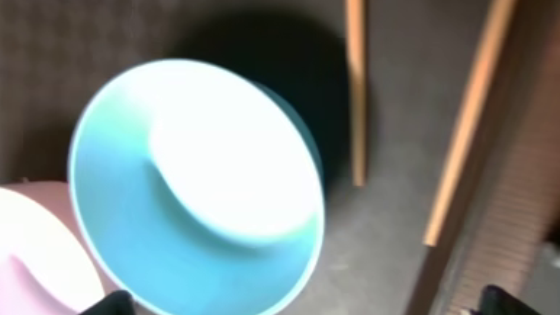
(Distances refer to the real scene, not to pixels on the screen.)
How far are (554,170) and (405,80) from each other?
0.242 feet

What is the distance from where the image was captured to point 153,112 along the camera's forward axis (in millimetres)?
235

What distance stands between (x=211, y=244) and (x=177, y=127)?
62 millimetres

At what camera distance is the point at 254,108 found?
0.22 m

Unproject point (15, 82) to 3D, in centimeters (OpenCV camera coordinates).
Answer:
(-15.2, -4.3, 27.5)

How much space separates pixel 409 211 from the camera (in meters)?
0.22

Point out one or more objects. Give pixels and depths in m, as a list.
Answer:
- chopsticks [485,71]: 0.192 m

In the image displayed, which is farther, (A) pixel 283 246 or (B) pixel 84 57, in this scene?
(B) pixel 84 57

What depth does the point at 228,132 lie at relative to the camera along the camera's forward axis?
22.8 centimetres

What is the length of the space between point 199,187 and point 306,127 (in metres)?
0.06

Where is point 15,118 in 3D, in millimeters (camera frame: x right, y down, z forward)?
(-156, -23, 282)

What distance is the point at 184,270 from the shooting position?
232mm

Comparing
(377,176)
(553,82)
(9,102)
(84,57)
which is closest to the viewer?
(553,82)

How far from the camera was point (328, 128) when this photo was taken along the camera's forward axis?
0.22 meters

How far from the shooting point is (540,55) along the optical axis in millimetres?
186

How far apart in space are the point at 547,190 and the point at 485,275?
4.8cm

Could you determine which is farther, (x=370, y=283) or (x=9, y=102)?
(x=9, y=102)

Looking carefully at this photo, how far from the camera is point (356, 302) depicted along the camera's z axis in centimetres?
24.2
